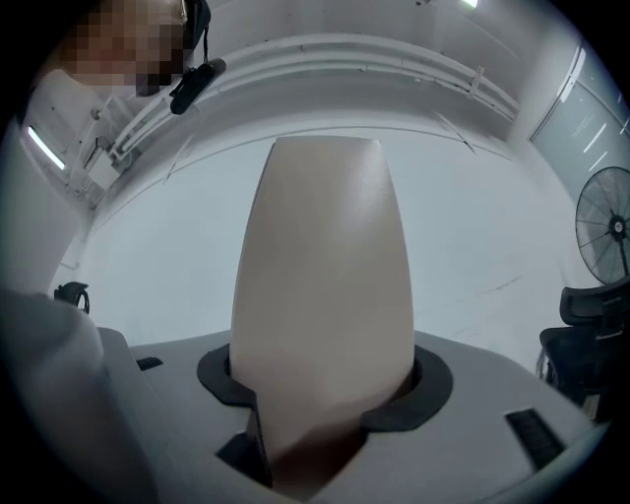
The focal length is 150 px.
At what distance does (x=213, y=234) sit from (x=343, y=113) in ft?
4.015

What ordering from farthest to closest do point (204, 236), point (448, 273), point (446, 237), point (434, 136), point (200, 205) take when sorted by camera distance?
point (434, 136) > point (200, 205) > point (204, 236) > point (446, 237) > point (448, 273)

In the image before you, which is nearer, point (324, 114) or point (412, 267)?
point (412, 267)

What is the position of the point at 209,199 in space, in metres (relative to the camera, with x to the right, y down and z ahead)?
(-0.580, -0.275, 0.668)

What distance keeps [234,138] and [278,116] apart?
431 millimetres

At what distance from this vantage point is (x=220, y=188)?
686 mm

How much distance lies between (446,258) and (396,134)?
0.837 m

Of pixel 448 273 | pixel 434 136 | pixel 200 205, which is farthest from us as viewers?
pixel 434 136

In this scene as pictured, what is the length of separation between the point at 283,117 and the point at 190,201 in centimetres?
97.3

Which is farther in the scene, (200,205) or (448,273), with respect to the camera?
(200,205)

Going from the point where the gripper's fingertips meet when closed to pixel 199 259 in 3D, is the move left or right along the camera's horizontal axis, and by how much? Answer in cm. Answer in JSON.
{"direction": "left", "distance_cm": 50.9}

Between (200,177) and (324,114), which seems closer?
(200,177)

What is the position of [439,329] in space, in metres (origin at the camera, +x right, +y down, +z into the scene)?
(0.405, 0.262, 0.378)

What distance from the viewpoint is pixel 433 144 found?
71.0 centimetres

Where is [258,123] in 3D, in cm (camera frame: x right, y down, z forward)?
(-50.8, -109.0, 99.2)

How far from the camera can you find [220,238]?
1.878ft

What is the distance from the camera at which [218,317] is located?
458 mm

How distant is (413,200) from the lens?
561mm

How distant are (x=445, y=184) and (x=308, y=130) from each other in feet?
2.846

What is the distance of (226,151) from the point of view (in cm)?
82.5

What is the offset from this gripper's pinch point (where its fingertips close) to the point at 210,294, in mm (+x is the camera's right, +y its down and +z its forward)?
(-409, 118, 383)

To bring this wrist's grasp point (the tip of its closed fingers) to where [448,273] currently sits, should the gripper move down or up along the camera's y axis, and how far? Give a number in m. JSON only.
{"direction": "down", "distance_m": 0.030}

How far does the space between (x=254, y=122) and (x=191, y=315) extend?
150.4cm

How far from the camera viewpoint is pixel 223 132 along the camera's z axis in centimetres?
104.0

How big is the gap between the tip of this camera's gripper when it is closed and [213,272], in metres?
0.587

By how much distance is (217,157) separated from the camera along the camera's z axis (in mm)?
811

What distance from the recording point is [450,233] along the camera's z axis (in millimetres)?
493
